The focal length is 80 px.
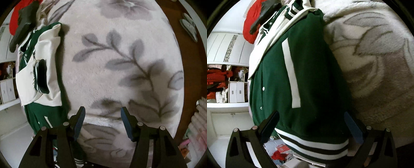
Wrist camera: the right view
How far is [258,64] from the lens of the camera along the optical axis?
274mm

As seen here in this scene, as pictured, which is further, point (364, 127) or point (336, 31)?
point (336, 31)

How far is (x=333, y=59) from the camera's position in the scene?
117 millimetres

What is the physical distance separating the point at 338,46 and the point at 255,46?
40.97 inches

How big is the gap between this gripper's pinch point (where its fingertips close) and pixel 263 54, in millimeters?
275

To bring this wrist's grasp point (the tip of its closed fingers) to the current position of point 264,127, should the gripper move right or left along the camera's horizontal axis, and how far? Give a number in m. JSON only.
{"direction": "left", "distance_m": 0.052}

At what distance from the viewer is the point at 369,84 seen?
0.282 feet

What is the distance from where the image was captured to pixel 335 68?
0.117 metres

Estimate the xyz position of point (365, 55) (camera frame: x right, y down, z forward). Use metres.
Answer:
(0.077, -0.045, 0.087)

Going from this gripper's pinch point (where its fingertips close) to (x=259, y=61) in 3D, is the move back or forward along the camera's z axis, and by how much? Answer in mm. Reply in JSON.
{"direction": "forward", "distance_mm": 136}

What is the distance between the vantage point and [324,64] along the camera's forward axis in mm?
118

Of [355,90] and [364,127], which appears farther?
[355,90]

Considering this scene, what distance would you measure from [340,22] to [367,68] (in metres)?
0.100

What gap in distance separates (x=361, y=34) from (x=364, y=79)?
0.073 m

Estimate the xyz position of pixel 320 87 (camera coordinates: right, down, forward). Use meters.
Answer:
(0.014, 0.000, 0.117)

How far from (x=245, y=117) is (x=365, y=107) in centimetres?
309.0

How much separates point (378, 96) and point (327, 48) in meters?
0.109

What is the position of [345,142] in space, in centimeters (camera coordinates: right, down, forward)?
(5.4, 8.5, 9.4)

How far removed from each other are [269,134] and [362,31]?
0.198 meters

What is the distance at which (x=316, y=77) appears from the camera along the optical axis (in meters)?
0.119

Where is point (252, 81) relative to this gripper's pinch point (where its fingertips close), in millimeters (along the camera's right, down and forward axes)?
(-309, -69, 206)

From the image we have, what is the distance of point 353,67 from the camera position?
10.0cm

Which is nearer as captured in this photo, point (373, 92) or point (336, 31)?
point (373, 92)

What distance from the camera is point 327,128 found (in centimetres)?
11.3

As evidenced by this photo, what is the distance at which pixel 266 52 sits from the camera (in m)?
0.247
